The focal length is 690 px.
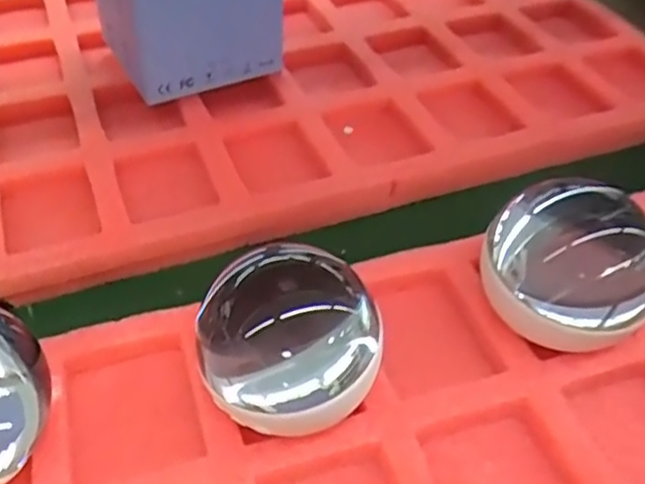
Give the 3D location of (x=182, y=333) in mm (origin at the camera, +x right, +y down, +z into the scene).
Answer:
(-66, 43, 329)

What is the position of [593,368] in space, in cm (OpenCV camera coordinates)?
(12.2, 5.7, 32.6)

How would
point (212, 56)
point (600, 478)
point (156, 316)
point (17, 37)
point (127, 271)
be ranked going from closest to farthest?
point (600, 478) → point (156, 316) → point (127, 271) → point (212, 56) → point (17, 37)

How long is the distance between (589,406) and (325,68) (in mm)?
326

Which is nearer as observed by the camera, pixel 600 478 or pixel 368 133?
pixel 600 478

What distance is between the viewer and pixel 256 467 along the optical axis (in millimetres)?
283

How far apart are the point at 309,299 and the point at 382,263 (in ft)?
0.294

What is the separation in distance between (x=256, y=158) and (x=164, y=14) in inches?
4.19

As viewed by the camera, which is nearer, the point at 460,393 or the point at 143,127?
the point at 460,393

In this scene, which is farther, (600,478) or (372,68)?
(372,68)

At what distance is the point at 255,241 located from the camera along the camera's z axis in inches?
15.99

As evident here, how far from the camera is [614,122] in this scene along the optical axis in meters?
0.474

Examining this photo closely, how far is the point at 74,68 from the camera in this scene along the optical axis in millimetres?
485

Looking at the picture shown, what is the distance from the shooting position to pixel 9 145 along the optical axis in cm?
43.4

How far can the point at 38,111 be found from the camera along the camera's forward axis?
1.496 feet

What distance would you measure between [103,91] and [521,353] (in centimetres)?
32.0

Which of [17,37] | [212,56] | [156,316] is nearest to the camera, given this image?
[156,316]

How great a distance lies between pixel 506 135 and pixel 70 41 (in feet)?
1.077

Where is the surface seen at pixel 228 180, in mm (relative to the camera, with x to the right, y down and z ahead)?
(-56, -37, 412)

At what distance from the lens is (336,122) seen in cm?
46.0

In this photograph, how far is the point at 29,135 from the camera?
0.440m

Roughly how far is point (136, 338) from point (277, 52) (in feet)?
0.790

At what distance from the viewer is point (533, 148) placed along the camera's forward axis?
1.472ft
